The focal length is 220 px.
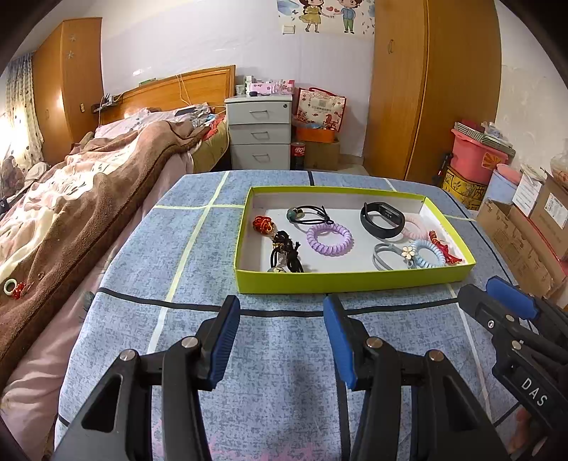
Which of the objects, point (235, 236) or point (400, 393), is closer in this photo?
point (400, 393)

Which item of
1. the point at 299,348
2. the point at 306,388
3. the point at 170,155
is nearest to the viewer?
the point at 306,388

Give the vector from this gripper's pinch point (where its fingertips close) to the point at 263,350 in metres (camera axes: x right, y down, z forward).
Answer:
(-0.014, 0.050, 0.029)

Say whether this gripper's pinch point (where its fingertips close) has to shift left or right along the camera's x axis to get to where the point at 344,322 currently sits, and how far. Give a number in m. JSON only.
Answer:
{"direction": "right", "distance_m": 0.029}

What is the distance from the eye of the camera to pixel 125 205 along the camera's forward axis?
0.476 m

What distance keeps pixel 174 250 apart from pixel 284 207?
158 mm

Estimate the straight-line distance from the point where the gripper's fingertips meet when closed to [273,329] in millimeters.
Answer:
57

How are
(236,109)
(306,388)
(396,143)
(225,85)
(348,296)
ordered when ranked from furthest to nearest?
(225,85), (236,109), (396,143), (348,296), (306,388)

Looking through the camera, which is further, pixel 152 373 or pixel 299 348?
pixel 299 348

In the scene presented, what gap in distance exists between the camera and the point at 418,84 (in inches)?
25.83

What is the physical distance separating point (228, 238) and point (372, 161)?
152.3 centimetres

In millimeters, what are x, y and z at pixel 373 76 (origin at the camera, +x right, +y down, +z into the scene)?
(700, -1265, 1167)

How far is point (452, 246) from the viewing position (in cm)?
23.1

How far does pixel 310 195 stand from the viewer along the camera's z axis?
11.64 inches

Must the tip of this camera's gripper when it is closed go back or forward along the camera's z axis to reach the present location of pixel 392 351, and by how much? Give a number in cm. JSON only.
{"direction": "back", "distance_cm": 6.2}

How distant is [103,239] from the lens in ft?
1.281

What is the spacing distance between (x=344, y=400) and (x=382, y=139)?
1.476 m

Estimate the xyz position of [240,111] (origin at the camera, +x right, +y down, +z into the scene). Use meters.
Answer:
(-0.232, -0.776, 1.090)

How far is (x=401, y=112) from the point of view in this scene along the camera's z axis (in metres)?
0.886

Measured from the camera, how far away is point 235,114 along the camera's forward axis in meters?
1.102

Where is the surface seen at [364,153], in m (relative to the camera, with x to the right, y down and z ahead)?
(0.701, -0.757, 1.622)

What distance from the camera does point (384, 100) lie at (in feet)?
3.512

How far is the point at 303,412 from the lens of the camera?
4.79 inches

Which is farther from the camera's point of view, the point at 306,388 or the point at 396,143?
the point at 396,143

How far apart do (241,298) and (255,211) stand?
0.138 meters

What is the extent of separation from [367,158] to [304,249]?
1616 mm

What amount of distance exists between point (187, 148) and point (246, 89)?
0.847 metres
